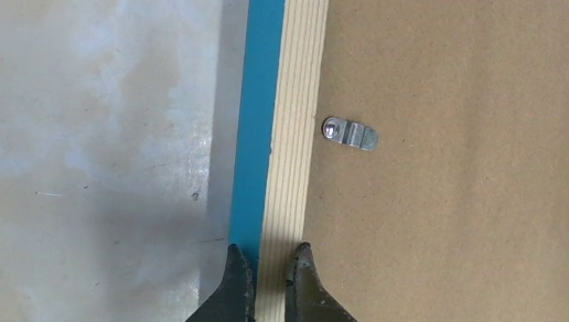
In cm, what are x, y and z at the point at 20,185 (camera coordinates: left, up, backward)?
(6.7, -0.6, -11.9)

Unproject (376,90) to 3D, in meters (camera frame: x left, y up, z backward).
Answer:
(-0.032, 0.024, -0.171)

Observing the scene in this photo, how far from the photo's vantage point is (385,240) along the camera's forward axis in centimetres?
18.5

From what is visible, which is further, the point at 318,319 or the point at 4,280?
the point at 4,280

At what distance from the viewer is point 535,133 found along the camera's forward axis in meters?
0.23

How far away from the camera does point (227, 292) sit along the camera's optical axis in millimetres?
103

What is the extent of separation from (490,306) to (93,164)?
0.20 meters

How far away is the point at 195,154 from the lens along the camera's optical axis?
0.14 m

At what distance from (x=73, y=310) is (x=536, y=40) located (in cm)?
21.6

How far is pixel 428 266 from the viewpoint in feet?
0.67

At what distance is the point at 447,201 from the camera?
0.666 ft

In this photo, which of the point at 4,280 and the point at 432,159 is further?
the point at 432,159

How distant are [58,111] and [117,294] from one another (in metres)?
0.05

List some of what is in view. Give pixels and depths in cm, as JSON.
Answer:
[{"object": "metal turn clip", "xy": [349, 133], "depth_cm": 16.4}]

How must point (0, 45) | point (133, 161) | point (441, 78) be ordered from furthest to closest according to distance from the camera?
point (441, 78) → point (133, 161) → point (0, 45)

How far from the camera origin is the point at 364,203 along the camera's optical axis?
176 mm

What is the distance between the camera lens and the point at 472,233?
0.22 meters

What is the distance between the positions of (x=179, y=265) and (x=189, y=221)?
0.046 feet
